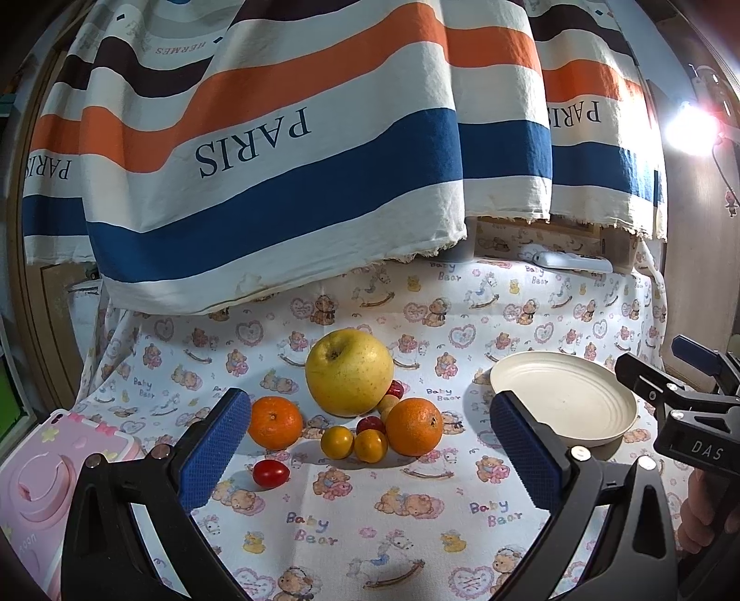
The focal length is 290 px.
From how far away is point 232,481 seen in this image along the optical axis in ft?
0.59

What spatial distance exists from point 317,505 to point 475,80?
431 mm

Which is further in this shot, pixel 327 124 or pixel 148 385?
pixel 148 385

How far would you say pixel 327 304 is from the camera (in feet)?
1.05

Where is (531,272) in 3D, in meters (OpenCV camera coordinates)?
(0.211, -0.047, 0.323)

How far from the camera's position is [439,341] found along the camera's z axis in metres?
0.34

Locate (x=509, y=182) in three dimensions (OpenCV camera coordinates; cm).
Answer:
(14.8, -13.2, 25.1)

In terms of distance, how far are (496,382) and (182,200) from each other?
15.28 inches

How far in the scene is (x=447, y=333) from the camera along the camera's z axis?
0.34 metres

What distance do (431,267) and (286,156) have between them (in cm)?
19.8

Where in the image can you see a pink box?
[42, 467]

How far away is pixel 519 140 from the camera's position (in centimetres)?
22.8

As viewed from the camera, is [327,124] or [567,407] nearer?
[327,124]

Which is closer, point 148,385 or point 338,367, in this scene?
point 338,367

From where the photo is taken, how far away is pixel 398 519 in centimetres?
15.7

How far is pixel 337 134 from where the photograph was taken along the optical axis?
8.86 inches

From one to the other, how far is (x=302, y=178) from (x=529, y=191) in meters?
0.23

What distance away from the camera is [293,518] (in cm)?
15.4

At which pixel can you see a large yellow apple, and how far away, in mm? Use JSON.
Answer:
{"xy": [349, 372], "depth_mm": 239}
